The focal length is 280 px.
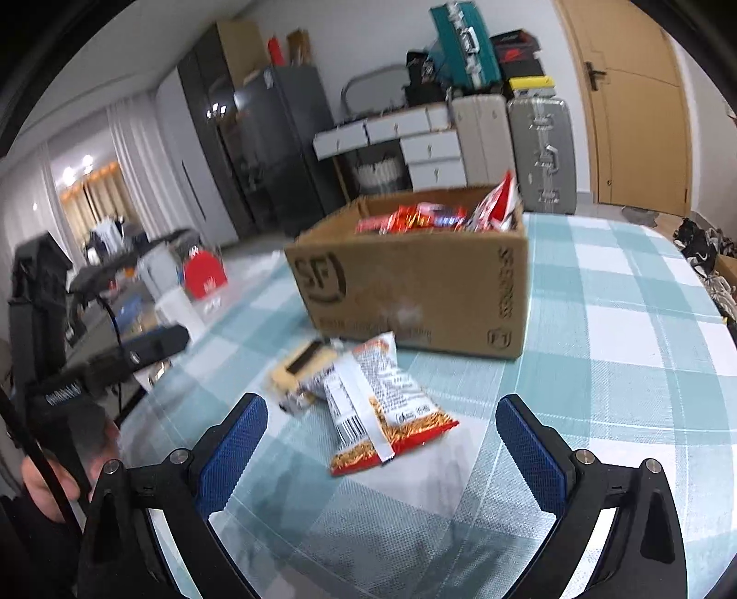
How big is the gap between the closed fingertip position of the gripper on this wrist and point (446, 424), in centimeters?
8.0

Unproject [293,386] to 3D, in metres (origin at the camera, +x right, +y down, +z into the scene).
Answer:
(-0.085, 0.065, 0.258)

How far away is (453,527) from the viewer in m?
0.141

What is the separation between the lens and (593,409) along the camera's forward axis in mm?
170

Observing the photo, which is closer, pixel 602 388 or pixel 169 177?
pixel 602 388

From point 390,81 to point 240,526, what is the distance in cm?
255.2

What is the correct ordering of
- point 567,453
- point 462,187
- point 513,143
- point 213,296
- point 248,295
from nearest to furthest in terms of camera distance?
1. point 567,453
2. point 462,187
3. point 248,295
4. point 213,296
5. point 513,143

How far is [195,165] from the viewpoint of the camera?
8.377ft

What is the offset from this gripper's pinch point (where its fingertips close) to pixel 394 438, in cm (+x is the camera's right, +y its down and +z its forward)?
(0.8, 4.6, 5.4)

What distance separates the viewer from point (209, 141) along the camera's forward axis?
2.284 m

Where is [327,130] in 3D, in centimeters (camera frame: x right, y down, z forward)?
(-43.9, -152.4, 189.4)

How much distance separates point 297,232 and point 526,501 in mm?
2801

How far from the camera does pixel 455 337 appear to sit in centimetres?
24.2

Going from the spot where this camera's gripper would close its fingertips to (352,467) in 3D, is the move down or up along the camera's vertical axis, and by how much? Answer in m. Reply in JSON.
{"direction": "down", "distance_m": 0.070}

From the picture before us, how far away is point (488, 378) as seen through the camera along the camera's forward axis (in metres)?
0.231

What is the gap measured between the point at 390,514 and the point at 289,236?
2.828 metres

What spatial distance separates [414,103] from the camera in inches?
58.95

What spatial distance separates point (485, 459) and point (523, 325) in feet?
0.352

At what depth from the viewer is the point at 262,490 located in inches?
7.53

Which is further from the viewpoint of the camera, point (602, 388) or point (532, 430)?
point (602, 388)

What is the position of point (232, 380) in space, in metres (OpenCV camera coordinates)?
(-0.189, 0.079, 0.319)

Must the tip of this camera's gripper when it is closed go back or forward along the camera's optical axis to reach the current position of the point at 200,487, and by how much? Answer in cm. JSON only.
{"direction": "back", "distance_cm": 7.6}

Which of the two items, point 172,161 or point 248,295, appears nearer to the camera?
point 248,295

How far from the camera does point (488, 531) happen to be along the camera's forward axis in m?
0.131

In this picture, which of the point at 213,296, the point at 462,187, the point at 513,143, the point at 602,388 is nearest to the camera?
the point at 602,388

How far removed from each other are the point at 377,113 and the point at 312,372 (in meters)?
2.100

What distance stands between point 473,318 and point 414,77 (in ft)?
6.481
